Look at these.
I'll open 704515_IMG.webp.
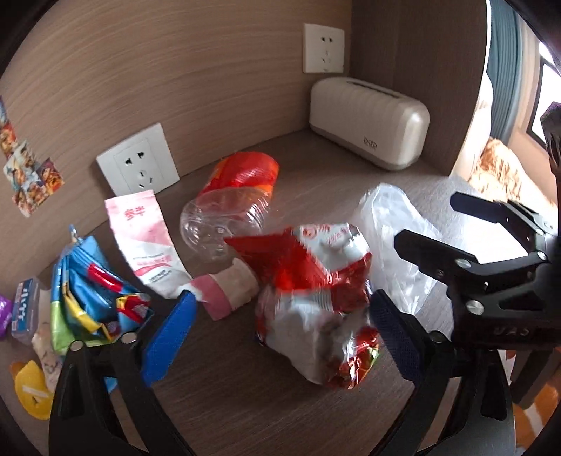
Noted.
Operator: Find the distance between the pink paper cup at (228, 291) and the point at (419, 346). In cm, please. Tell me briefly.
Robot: roughly 11.2 centimeters
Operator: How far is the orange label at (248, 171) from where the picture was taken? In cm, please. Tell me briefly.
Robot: Roughly 18.5 centimeters from the viewpoint.
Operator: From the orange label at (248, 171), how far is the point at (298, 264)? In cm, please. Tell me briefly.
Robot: Looks like 11.4 centimeters.
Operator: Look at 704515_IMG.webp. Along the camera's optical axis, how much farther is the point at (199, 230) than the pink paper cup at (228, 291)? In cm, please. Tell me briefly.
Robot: 3.8 centimeters more distance.
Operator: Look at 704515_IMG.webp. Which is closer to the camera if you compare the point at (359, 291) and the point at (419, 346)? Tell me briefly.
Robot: I'd say the point at (419, 346).
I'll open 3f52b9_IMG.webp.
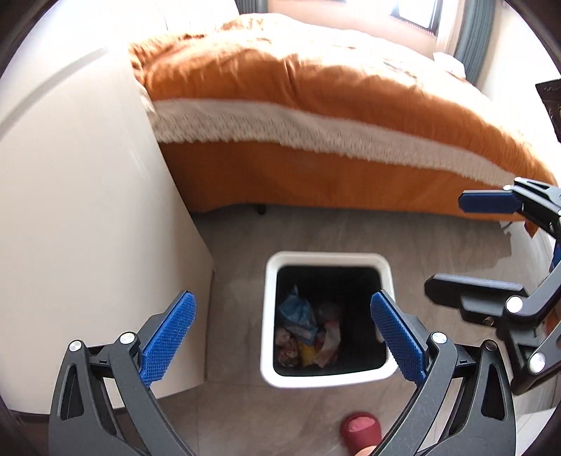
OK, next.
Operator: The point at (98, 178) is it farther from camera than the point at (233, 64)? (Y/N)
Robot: N
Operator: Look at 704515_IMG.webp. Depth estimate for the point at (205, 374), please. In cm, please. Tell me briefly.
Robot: 11.9 centimeters.
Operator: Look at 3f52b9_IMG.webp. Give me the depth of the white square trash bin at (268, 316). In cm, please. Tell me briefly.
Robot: About 29.5 centimeters from the camera.
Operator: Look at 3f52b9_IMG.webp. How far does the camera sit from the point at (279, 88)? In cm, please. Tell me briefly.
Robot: Roughly 32.4 centimeters from the viewpoint.
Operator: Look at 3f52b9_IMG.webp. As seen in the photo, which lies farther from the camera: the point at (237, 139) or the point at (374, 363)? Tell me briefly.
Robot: The point at (237, 139) is more distant.
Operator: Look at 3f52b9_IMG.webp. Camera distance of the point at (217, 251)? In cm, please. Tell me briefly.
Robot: 66.7 centimeters.
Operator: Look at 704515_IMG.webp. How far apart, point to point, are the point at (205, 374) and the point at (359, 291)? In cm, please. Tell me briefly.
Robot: Close to 11.4 centimeters.
